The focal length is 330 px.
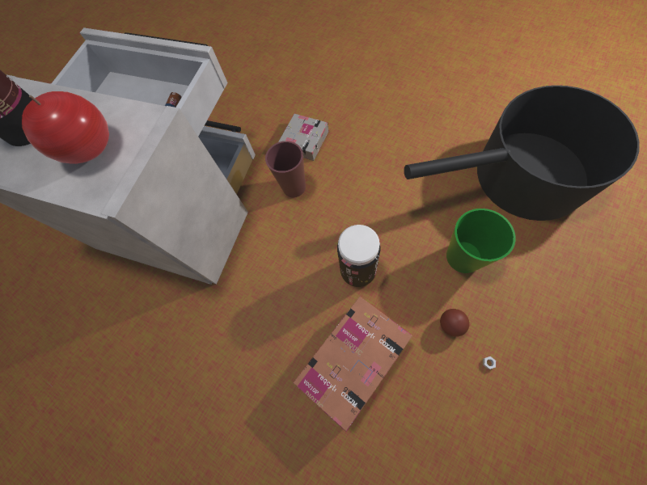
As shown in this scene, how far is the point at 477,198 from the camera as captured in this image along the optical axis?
2.003 ft

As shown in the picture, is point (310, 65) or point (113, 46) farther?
point (310, 65)

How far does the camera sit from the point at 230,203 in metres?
0.57

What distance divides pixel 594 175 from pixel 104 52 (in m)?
0.85

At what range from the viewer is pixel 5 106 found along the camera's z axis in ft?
1.17

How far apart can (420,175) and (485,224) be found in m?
0.14

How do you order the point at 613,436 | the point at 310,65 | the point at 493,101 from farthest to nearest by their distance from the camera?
the point at 310,65
the point at 493,101
the point at 613,436

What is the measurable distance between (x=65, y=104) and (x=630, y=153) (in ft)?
2.46

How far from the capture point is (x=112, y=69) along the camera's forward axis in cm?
54.4

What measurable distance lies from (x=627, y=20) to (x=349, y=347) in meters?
0.96

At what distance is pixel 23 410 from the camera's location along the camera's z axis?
54.3 cm

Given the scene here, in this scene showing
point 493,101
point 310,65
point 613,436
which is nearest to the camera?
point 613,436

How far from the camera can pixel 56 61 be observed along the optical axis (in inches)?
34.42

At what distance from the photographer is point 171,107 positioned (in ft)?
1.30

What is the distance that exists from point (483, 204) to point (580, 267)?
18.4 centimetres

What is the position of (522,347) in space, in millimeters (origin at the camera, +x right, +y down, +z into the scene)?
(310, 164, 508)

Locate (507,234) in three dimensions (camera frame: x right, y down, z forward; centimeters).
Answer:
(27.4, -1.1, 48.7)

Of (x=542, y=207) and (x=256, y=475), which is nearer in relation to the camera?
(x=256, y=475)

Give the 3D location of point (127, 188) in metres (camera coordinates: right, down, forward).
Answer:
(-0.214, -0.059, 0.356)

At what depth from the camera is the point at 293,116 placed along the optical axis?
0.69 m

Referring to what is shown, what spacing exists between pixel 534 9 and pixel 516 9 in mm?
40

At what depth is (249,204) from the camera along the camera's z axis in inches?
25.63

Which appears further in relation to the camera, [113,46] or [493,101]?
[493,101]
